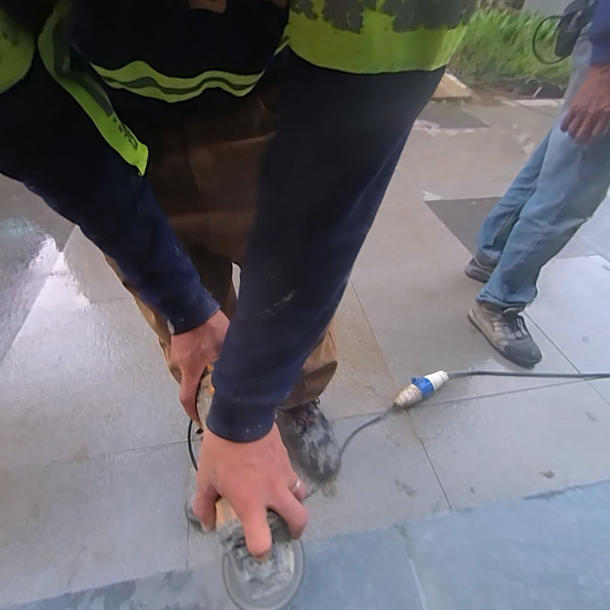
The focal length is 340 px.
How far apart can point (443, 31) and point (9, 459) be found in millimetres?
1197

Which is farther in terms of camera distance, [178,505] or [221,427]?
[178,505]

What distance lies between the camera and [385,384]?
1.03 m

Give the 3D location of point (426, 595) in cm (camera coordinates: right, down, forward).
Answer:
(13.0, 31.1, 36.0)

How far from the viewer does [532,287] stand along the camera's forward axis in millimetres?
1123

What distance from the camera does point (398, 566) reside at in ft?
1.24

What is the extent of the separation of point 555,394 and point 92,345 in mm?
1450

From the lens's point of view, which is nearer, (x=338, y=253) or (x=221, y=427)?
(x=338, y=253)

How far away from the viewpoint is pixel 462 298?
1309 mm

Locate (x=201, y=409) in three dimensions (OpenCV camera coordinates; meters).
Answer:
(-0.121, 0.123, 0.394)

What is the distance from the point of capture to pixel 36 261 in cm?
135.1

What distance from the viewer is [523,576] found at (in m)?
0.37

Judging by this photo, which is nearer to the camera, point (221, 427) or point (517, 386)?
point (221, 427)

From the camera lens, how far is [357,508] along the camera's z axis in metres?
0.79

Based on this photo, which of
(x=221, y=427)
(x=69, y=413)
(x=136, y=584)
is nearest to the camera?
(x=221, y=427)

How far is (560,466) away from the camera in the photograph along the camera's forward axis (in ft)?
2.80

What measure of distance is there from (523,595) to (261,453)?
1.067ft

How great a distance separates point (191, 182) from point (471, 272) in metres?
1.25

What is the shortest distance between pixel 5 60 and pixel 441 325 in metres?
1.22

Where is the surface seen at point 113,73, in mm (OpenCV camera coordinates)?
(-144, -174, 255)

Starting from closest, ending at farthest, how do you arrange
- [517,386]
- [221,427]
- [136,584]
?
[221,427] < [136,584] < [517,386]

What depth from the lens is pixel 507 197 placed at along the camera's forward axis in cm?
121.7

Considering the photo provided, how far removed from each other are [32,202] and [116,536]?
1926mm
